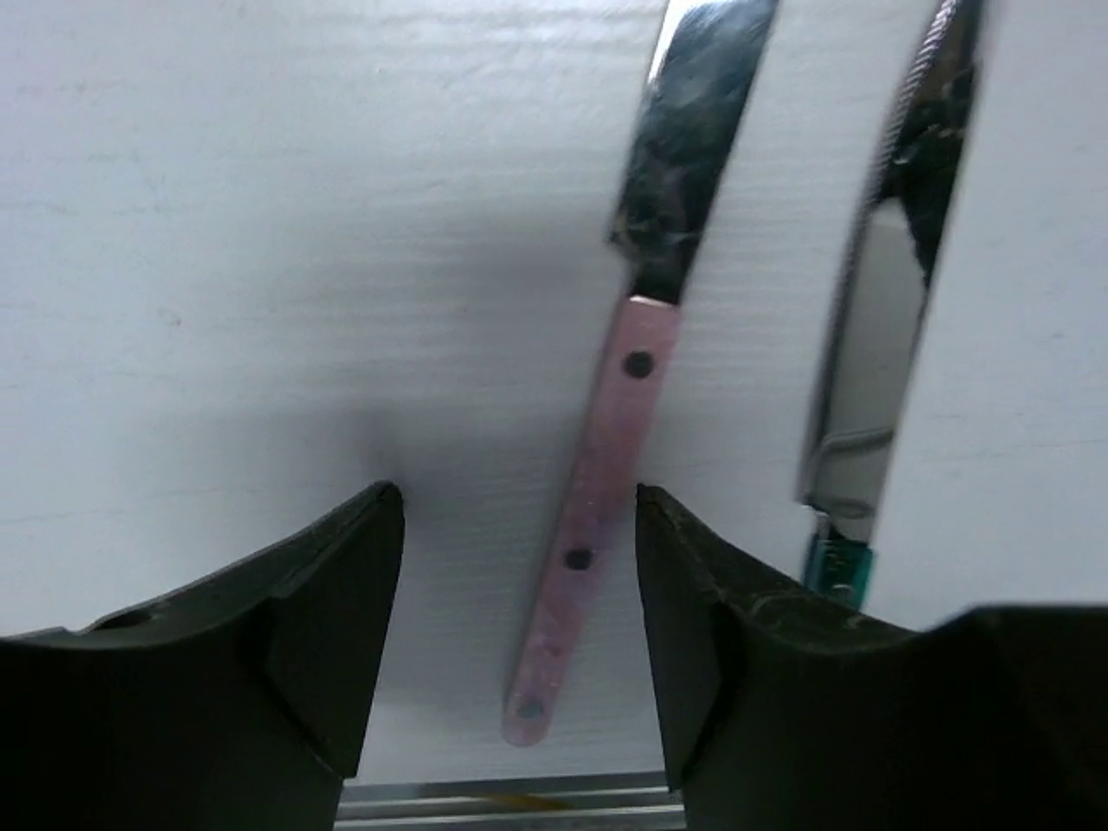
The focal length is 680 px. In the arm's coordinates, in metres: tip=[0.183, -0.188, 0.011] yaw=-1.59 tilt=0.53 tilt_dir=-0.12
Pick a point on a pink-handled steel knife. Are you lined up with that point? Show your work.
Pink-handled steel knife: pixel (710, 42)
Spot straight below the gripper: (516, 494)
Error right in the picture ≈ 0.035 m
Error up in the picture ≈ 0.089 m
Picture right, in the arm's axes = (cos(yaw), sin(yaw)) = (cos(-1.59), sin(-1.59)) = (-0.019, -1.000)
Picture up, in the arm's axes = (-sin(yaw), cos(yaw)) = (1.000, -0.019)
Move = error right × picture right + error up × picture up = 0.035 × (-0.019, -1.000) + 0.089 × (1.000, -0.019) = (0.088, -0.037) m
New position = tip + move = (0.183, -0.188) + (0.088, -0.037) = (0.271, -0.225) m
Length of the move = √(0.088² + (-0.037)²) = 0.095 m
Lined up (within 0.02 m)? 0.095 ≥ 0.02, so no
